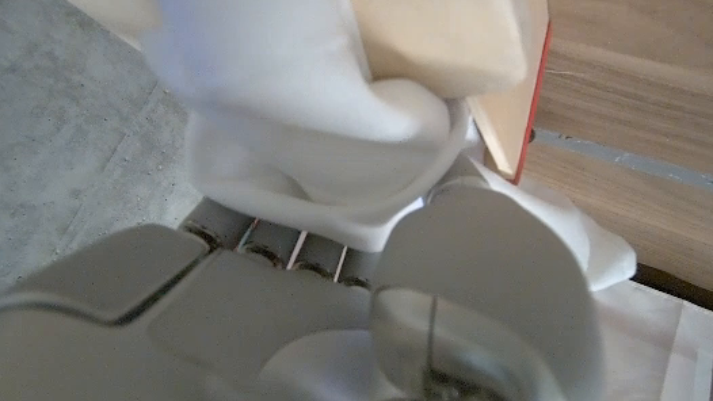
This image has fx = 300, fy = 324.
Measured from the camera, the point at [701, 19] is 14 cm away.
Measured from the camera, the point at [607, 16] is 15 cm away.
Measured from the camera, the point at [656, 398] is 35 cm away.
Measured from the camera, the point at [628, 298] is 38 cm away.
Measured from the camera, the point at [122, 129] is 38 cm away.
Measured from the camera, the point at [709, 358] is 35 cm away.
